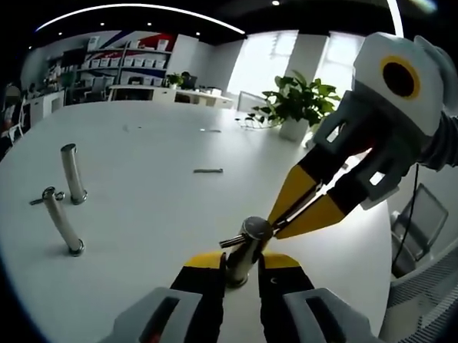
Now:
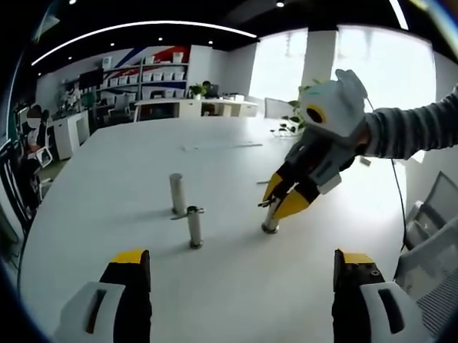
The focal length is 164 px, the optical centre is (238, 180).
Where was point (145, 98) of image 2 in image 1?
[123, 83]
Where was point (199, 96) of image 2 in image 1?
[175, 86]
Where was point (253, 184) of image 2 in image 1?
[189, 172]
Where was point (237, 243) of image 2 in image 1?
[132, 259]
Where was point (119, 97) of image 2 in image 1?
[98, 79]
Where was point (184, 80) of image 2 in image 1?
[164, 68]
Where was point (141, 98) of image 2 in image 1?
[118, 83]
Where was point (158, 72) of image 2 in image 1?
[140, 58]
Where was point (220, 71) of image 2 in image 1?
[201, 64]
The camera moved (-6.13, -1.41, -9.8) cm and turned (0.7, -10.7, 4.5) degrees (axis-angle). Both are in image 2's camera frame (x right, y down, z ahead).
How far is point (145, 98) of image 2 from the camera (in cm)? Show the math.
Match in image 1: (123, 83)
Lens distortion: too large to triangulate
Depth ≈ 371.0 cm
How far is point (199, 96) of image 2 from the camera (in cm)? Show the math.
Match in image 1: (175, 86)
Lens distortion: too large to triangulate
Depth ≈ 286.2 cm
